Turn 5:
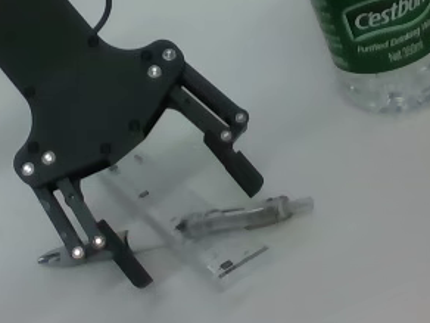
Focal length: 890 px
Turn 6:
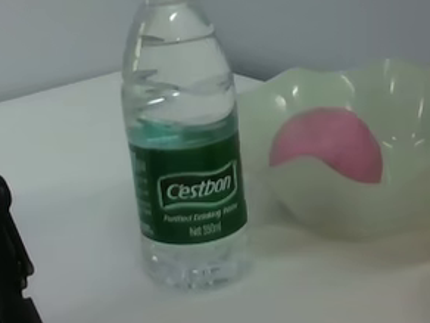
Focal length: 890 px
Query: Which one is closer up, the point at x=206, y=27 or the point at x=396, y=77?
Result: the point at x=206, y=27
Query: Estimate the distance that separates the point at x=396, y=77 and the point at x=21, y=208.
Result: 11.1 inches
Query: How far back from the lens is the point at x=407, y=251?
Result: 19.8 inches
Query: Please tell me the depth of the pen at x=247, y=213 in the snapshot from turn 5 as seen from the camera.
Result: 17.2 inches
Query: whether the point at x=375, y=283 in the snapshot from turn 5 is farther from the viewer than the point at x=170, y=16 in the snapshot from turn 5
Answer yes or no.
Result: no
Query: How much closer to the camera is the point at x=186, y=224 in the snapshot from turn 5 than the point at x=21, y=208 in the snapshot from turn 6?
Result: 6.4 inches
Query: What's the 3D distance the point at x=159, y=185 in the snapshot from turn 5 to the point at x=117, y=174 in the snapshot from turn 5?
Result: 1.5 inches
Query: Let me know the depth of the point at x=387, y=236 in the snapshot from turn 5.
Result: 15.6 inches
